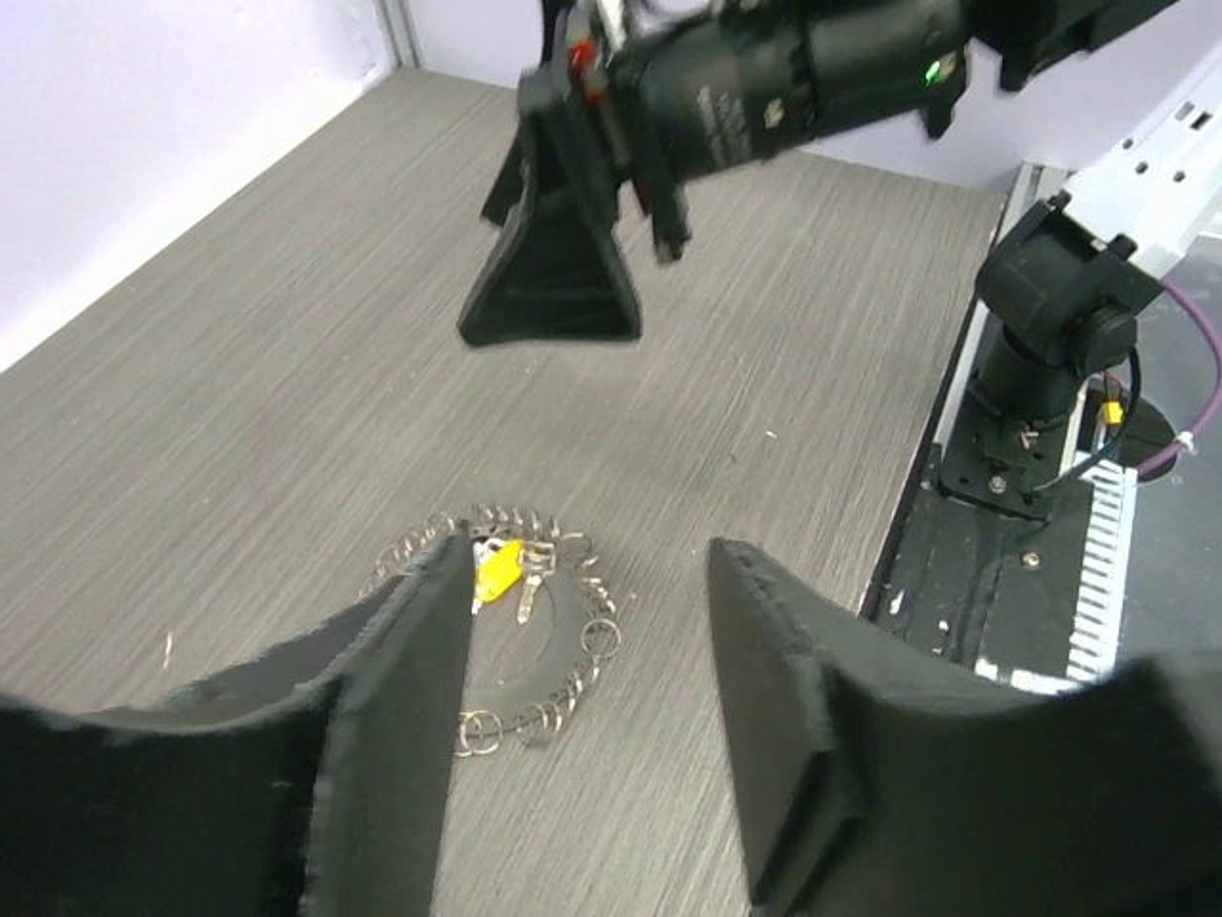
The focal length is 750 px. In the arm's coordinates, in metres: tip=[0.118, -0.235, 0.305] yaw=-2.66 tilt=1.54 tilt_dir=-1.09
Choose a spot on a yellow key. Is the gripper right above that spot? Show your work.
Yellow key: pixel (499, 572)
Going straight down, the gripper lands at: (642, 851)
Offset right in the image ~ -0.086 m
Offset up in the image ~ 0.162 m
Image right, in the arm's axes = (cos(yaw), sin(yaw)) = (cos(-2.66), sin(-2.66)) = (-0.886, -0.463)
Image up, in the arm's axes = (-sin(yaw), cos(yaw)) = (0.463, -0.886)
Move = offset right * image right + offset up * image up = -0.086 * (-0.886, -0.463) + 0.162 * (0.463, -0.886) = (0.151, -0.104) m
New position = tip + move = (0.118, -0.235) + (0.151, -0.104) = (0.269, -0.339) m
Length of the move = sqrt(0.151**2 + (-0.104)**2) = 0.183 m
Lined up (within 0.02 m)? 0.183 >= 0.02, so no
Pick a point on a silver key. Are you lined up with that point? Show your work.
Silver key: pixel (537, 554)
Going straight down, the gripper lands at: (642, 851)
Offset right in the image ~ -0.062 m
Offset up in the image ~ 0.175 m
Image right, in the arm's axes = (cos(yaw), sin(yaw)) = (cos(-2.66), sin(-2.66)) = (-0.886, -0.463)
Image up, in the arm's axes = (-sin(yaw), cos(yaw)) = (0.463, -0.886)
Move = offset right * image right + offset up * image up = -0.062 * (-0.886, -0.463) + 0.175 * (0.463, -0.886) = (0.136, -0.126) m
New position = tip + move = (0.118, -0.235) + (0.136, -0.126) = (0.254, -0.361) m
Length of the move = sqrt(0.136**2 + (-0.126)**2) = 0.185 m
Lined up (within 0.02 m)? 0.185 >= 0.02, so no
